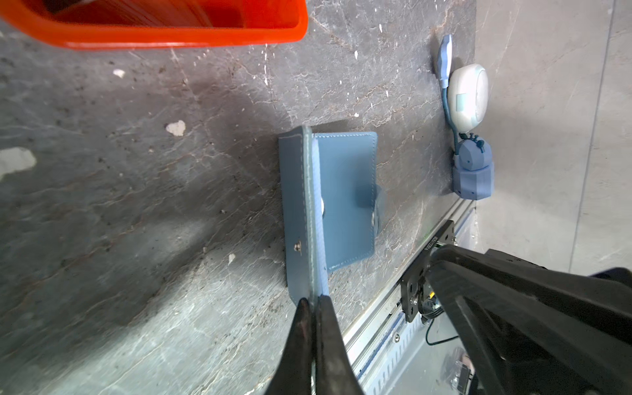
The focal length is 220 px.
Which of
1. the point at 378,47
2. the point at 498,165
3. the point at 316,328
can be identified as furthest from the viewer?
the point at 498,165

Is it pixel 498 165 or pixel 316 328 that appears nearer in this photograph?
pixel 316 328

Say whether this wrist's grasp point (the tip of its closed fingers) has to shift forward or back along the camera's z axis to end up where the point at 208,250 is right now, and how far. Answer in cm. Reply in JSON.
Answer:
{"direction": "forward", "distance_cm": 2.7}

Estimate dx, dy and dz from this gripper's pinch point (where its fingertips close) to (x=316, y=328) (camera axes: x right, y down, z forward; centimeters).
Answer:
(0.1, -0.4, -1.5)

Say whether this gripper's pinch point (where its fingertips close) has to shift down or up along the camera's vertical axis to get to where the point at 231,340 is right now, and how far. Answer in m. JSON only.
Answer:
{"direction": "down", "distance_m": 0.037}

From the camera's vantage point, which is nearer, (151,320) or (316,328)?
(316,328)

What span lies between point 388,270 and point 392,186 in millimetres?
97

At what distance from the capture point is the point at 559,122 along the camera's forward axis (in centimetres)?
43.2

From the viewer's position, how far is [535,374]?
0.333ft

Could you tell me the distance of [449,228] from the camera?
396mm

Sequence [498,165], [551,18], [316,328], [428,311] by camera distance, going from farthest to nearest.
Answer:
[498,165] → [551,18] → [428,311] → [316,328]

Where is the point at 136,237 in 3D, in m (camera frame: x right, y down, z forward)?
(-0.081, 0.021, 0.099)

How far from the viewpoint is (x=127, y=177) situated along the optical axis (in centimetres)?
9.5

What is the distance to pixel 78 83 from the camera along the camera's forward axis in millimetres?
83

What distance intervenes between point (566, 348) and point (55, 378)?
19.6 centimetres

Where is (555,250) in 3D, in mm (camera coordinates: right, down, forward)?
(533, 132, 491)

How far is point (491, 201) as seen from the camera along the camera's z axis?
1.792 ft

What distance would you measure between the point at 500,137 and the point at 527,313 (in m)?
0.551

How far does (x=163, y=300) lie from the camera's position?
4.28 inches

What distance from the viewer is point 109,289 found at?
3.72 inches

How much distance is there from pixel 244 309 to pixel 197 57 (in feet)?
0.447

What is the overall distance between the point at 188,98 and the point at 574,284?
19.7 centimetres

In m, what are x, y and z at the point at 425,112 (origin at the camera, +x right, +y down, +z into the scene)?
(0.151, -0.096, 0.306)

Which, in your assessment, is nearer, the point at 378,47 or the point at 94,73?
the point at 94,73

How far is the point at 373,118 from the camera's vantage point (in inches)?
8.61

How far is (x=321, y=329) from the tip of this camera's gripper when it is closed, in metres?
0.018

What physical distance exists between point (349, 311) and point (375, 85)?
0.212m
